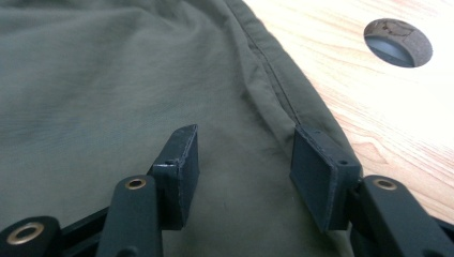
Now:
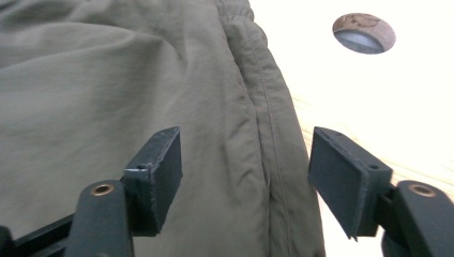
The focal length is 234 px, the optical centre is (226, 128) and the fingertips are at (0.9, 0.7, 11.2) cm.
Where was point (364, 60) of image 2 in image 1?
[394, 71]
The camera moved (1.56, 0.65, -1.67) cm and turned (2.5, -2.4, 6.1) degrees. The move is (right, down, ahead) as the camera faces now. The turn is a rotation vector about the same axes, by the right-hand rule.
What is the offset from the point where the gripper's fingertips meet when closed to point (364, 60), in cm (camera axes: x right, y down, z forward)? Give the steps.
In image 1: (394, 71)
Lens distortion: small
Without the rotation = (394, 71) rotated by (-2.5, 2.4, -6.1) degrees = (401, 62)
Disparity in x = 401 - 364 = 37 px
Pixels from centre = 401 - 226 = 175 px
Depth = (focal length * move right - pixels from centre * move ahead) / disparity = (234 * 1.56 - 175 * (-1.67)) / 37 = (365.04 - (-292.25)) / 37 = 657.29 / 37 = 17.8 cm
Right of the camera = (x - centre x) * depth / focal length = (364 - 226) * 17.8 / 234 = 10.5 cm
Down from the camera = (y - centre y) * depth / focal length = (60 - 128) * 17.8 / 234 = -5.2 cm
From the fingertips = (right, down, depth) - fingertips = (10.5, -5.2, 17.8) - (0.9, 0.7, 11.2) = (9.6, -5.9, 6.6) cm
Between the fingers? no
